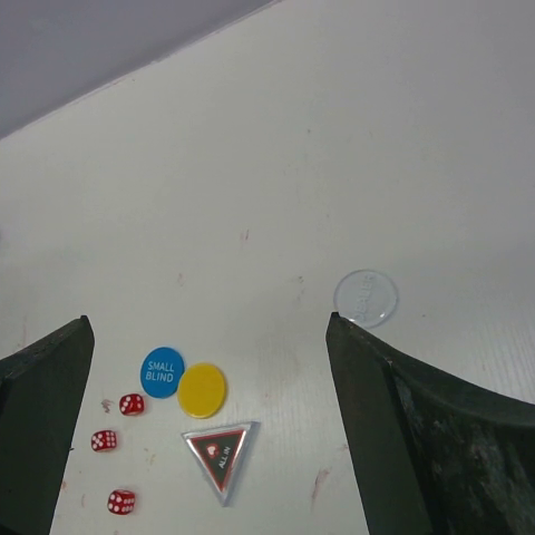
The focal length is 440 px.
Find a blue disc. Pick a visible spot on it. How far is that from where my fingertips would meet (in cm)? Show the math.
Where the fingertips would meet: at (209, 327), depth ≈ 14.9 cm
Blue disc: at (163, 367), depth ≈ 43.3 cm
Forward = object depth - fingertip depth = 43.3 - 14.9 = 28.4 cm
Right of the fingertips ≈ -5.7 cm
Down from the fingertips ≈ 7.7 cm
Total distance = √(forward² + right² + down²) = √(28.4² + (-5.7)² + 7.7²) = 30.0 cm
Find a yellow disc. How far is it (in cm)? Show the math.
Pixel: (203, 383)
Edge pixels: (202, 363), (202, 417)
Apparent span = 417 - 363 = 54 px
Actual span ≈ 4.8 cm
Distance from the camera = focal length · actual span / apparent span = 440 · 4.8 / 54 = 39.1 cm
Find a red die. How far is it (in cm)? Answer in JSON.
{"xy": [120, 502], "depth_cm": 39.8}
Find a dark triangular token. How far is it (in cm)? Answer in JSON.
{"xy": [220, 448], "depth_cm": 37.1}
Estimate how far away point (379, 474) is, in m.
0.100
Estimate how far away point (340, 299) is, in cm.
37.6
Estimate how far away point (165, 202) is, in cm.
51.8
